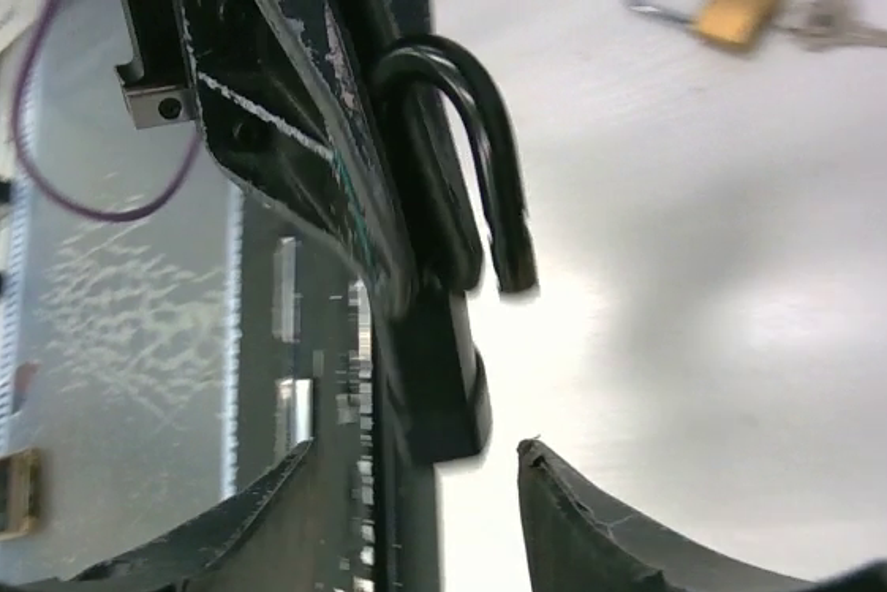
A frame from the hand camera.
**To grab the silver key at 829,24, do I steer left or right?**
Right.

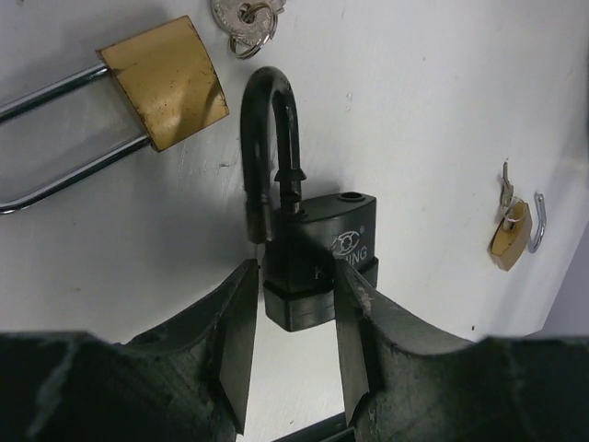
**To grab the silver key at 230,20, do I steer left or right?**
Left.

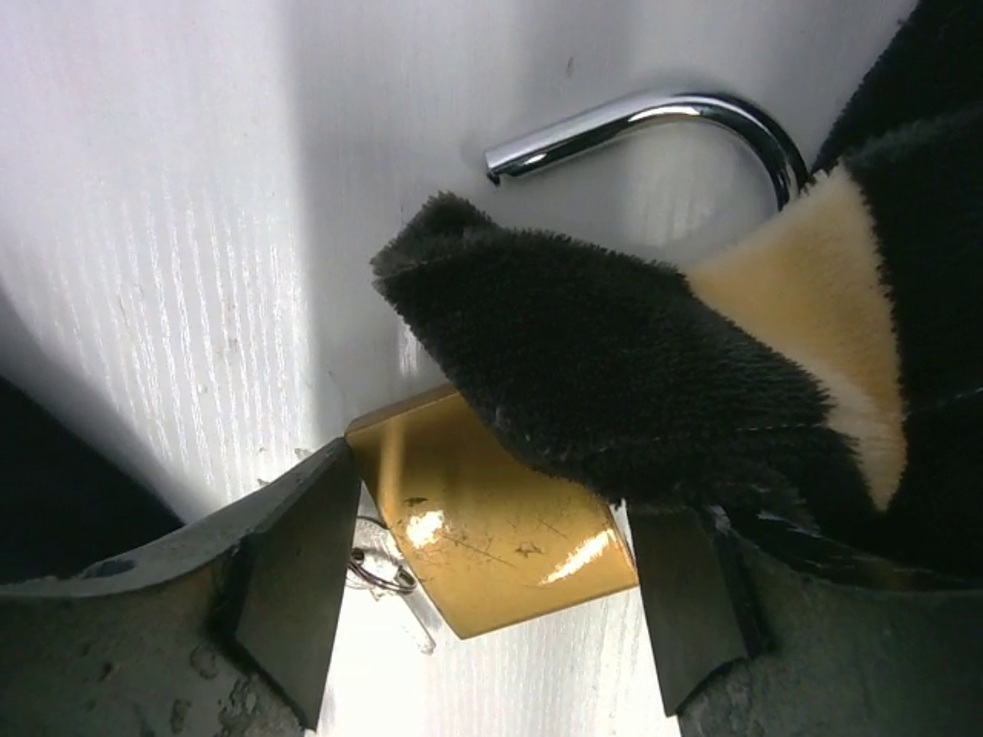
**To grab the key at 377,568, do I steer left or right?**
Left.

